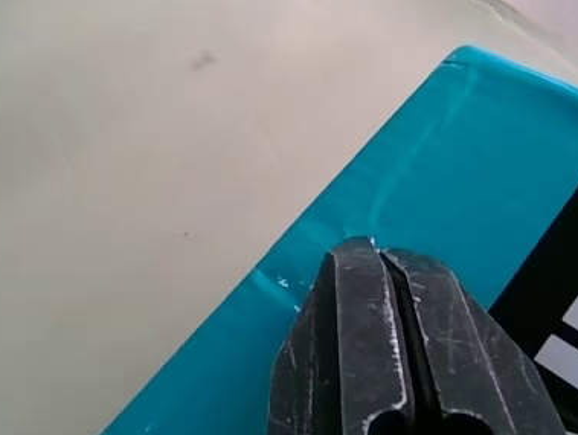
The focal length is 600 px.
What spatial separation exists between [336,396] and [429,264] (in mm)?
26

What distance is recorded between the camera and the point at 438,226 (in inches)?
4.39

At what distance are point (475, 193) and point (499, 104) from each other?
2.2 centimetres

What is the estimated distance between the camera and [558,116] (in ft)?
0.38

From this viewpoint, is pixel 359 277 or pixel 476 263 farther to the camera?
pixel 476 263

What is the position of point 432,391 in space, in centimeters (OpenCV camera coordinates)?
(1.5, 1.8, 6.1)

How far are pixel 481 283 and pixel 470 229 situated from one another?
0.01 metres

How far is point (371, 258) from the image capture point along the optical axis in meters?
0.08

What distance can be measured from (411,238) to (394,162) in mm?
17

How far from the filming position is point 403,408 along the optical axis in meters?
0.06

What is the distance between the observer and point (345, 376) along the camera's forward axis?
0.06 meters

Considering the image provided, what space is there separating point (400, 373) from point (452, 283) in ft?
0.06

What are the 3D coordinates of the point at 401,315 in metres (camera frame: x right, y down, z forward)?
(0.014, 0.012, 0.072)

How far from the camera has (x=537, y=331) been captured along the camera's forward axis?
0.10 meters

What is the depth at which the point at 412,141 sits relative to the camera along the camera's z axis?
122mm

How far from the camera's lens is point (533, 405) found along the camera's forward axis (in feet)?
0.20

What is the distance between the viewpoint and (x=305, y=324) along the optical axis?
0.07 meters

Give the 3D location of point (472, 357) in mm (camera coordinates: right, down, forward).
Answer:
(20, 16, 65)

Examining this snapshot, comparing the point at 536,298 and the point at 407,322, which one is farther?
the point at 536,298
